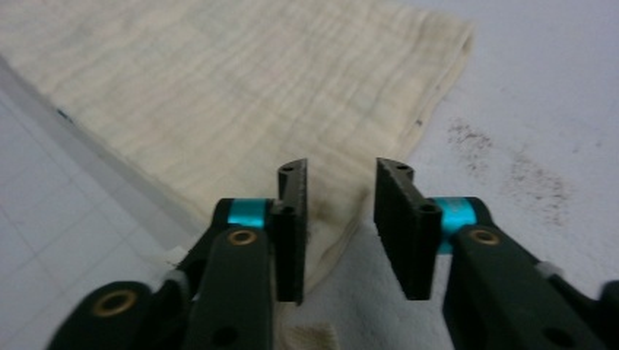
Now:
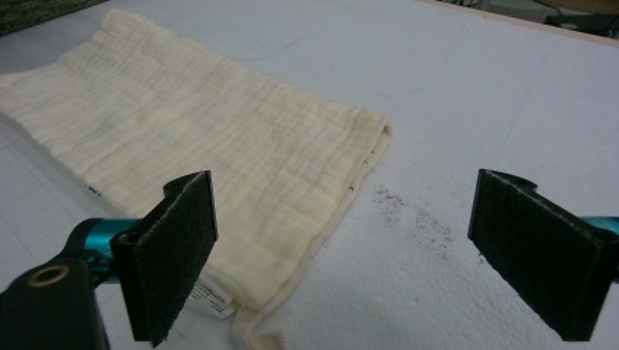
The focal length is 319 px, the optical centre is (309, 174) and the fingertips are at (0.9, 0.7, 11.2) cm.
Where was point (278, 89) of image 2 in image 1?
out of view
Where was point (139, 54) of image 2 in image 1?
out of view
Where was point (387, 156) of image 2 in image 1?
[465, 79]
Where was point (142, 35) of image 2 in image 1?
out of view
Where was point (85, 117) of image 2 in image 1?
[55, 19]
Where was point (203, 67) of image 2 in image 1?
out of view
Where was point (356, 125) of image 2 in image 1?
[425, 34]
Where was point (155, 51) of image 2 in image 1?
out of view
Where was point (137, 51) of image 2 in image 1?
out of view
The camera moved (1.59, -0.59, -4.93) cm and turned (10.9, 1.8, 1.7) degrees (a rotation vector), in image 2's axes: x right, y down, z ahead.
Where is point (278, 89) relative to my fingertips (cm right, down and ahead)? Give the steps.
Same point in image 1: out of view, so can't triangulate
Depth ≈ 24.8 cm
Right of the camera = (x − centre x) × depth / focal length = (278 − 309) × 24.8 / 319 = -2.4 cm
Down from the camera = (y − centre y) × depth / focal length = (89 − 174) × 24.8 / 319 = -6.6 cm
From the fingertips = (right, down, depth) − fingertips = (-2.4, -6.6, 24.8) − (0.9, 0.7, 11.2) = (-3.3, -7.3, 13.6) cm
Between the fingers? no
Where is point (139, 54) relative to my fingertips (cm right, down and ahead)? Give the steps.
Same point in image 1: out of view, so can't triangulate
Depth ≈ 27.9 cm
Right of the camera ≈ -15.0 cm
Down from the camera ≈ -10.6 cm
From the fingertips = (right, down, depth) − fingertips = (-15.0, -10.6, 27.9) − (0.9, 0.7, 11.2) = (-15.9, -11.3, 16.7) cm
Between the fingers? no
